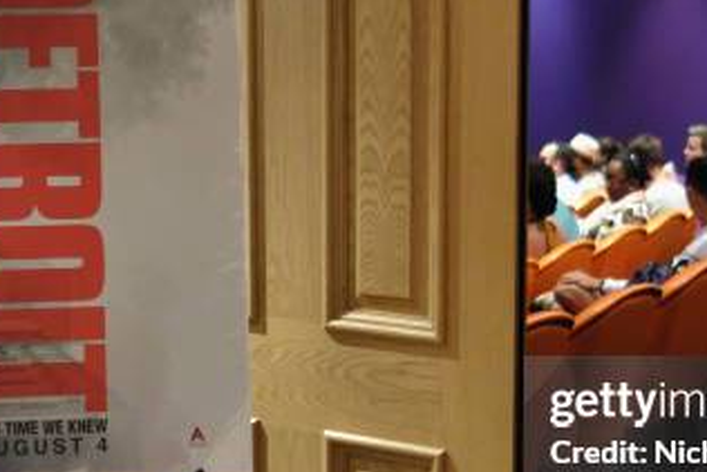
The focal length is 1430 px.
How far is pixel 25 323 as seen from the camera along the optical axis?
2.31m

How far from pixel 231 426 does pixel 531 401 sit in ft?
7.46

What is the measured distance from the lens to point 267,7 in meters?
2.76

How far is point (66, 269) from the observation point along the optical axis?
2307 mm

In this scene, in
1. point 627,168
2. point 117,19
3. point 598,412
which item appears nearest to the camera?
point 117,19

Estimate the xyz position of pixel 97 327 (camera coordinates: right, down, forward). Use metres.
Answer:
(-0.41, 0.15, 2.31)

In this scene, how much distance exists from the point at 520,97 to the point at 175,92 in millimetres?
595

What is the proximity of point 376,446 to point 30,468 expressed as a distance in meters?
0.67

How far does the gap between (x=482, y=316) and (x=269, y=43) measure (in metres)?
0.68

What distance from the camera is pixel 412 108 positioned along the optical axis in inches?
102

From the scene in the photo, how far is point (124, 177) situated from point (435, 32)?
622 millimetres

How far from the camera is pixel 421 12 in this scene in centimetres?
257

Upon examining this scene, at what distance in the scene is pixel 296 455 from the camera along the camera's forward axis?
2.81 m

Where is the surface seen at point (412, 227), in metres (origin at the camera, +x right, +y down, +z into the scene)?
(0.11, -0.02, 2.63)

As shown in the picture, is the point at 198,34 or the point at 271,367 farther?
the point at 271,367

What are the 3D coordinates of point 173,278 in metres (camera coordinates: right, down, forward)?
(-0.29, 0.07, 2.32)

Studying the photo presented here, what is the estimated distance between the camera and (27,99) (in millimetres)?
2313

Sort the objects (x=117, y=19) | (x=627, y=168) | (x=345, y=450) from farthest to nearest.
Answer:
(x=627, y=168) > (x=345, y=450) > (x=117, y=19)

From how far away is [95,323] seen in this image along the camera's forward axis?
2.31 metres

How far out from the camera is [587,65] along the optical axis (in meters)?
14.7

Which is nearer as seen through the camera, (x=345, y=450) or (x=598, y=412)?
(x=345, y=450)

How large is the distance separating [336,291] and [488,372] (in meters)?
0.36
